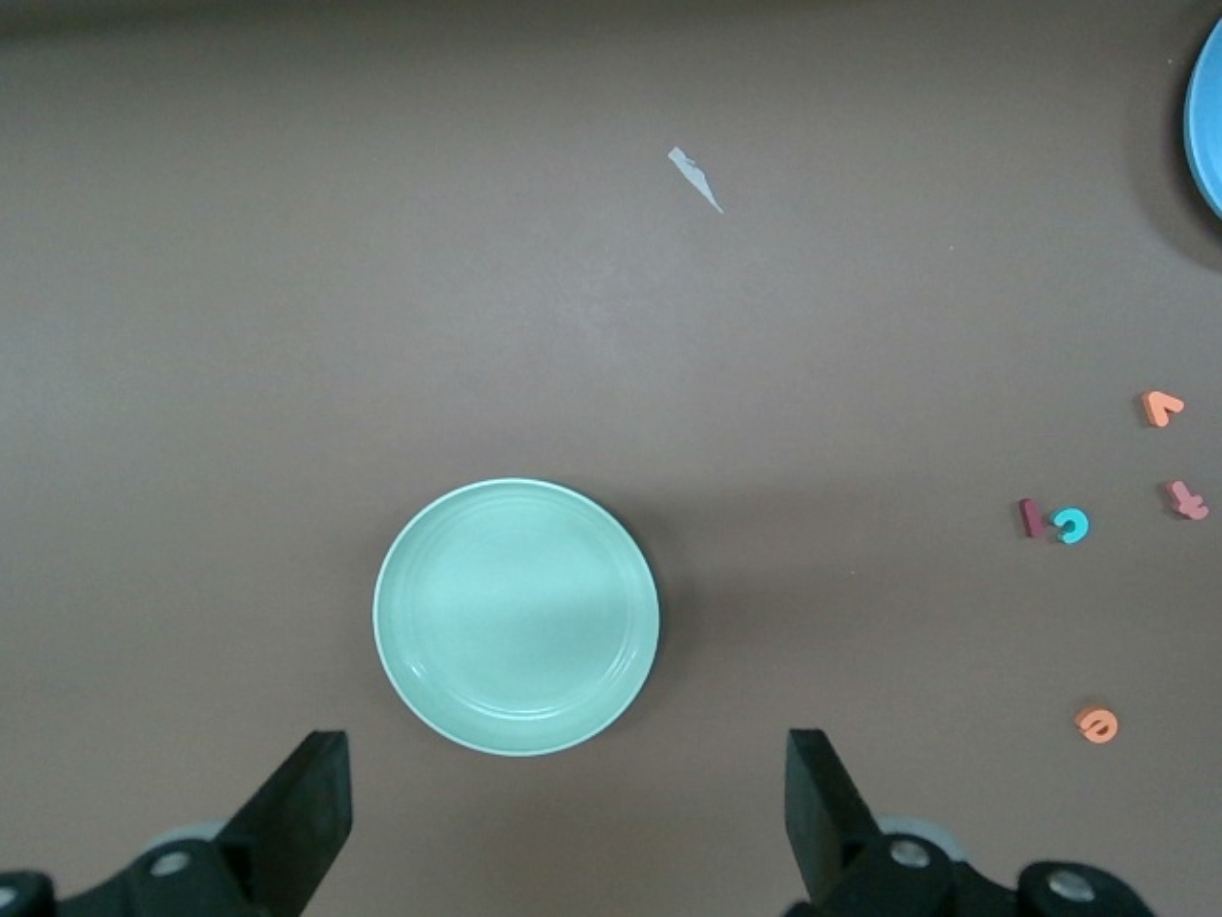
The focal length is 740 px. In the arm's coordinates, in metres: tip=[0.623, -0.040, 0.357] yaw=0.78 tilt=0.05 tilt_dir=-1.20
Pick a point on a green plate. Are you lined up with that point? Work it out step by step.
Green plate: pixel (516, 597)
Spot straight below the gripper: (612, 486)
Error right in the image ≈ -0.070 m
Error up in the image ≈ -0.077 m
Image right, in the arm's axes = (cos(yaw), sin(yaw)) = (cos(0.78), sin(0.78)) = (0.711, 0.703)
Image up, in the arm's axes = (-sin(yaw), cos(yaw)) = (-0.703, 0.711)
Move = error right × image right + error up × image up = -0.070 × (0.711, 0.703) + (-0.077) × (-0.703, 0.711) = (0.004, -0.104) m
Goal = tip + move = (0.623, -0.040) + (0.004, -0.104) = (0.627, -0.144) m
Length of the move = √(0.004² + (-0.104)²) = 0.104 m
Lined up (within 0.02 m)? 0.104 ≥ 0.02, so no
